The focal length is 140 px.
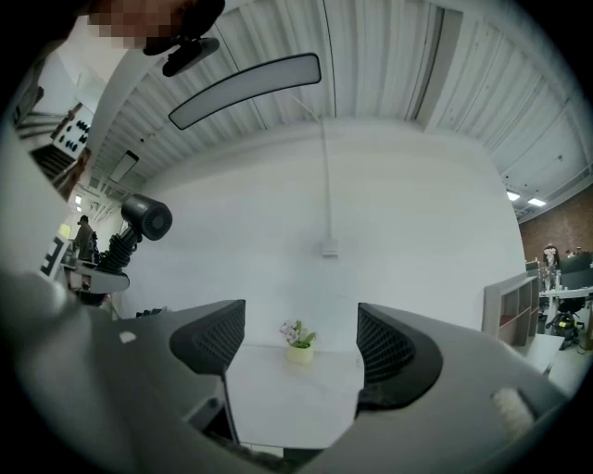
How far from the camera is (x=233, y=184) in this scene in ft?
3.54

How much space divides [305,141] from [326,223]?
779 mm

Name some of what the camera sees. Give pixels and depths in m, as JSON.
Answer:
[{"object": "little plant pot", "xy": [299, 352], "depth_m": 0.534}]

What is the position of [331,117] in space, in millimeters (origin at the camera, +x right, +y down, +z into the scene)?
(312, -1122, 1089)

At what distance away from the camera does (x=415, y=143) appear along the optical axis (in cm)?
84.8

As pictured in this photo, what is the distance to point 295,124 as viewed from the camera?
1166 mm

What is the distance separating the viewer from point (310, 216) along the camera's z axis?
85.3 centimetres

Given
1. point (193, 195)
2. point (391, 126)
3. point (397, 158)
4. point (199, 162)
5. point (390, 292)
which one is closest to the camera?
point (390, 292)

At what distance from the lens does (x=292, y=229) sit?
33.65 inches

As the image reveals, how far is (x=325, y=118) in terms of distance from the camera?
1110 mm

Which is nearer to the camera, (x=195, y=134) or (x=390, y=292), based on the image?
(x=390, y=292)

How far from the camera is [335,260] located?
747 millimetres

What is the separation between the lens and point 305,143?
1.05m

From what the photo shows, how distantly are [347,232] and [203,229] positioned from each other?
1.10 meters

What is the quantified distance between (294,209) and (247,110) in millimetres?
1132

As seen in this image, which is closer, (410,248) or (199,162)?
(410,248)

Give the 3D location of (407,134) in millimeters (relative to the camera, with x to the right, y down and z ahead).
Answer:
(965, -880, 889)

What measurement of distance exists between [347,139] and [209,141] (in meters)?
1.57
